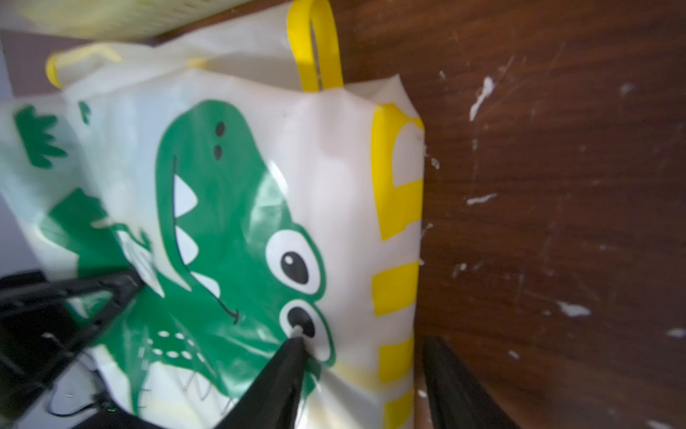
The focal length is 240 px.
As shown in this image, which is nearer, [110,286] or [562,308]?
[562,308]

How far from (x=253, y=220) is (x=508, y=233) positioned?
0.088 meters

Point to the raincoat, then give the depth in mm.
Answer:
[259, 186], 77 mm

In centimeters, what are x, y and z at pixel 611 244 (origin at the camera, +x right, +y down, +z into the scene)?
(7.8, 0.8, 7.2)

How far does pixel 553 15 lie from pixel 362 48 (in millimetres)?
62

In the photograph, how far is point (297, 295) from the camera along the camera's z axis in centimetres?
8.3

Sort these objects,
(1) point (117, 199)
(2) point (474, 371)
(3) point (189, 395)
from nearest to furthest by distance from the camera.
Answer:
(2) point (474, 371) → (1) point (117, 199) → (3) point (189, 395)

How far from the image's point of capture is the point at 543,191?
7.8cm

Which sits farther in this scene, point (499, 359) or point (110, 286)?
point (110, 286)

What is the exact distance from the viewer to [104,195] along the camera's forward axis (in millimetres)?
139

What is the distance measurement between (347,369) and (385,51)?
0.112 meters

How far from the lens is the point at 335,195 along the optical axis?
69mm

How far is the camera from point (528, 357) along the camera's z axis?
86mm

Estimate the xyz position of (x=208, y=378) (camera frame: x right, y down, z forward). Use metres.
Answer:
(-0.080, 0.086, 0.135)

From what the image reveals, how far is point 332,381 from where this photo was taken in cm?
8.7

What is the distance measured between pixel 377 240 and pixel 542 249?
2.21 inches

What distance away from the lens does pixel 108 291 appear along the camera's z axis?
5.94 inches

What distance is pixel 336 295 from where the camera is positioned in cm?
7.7
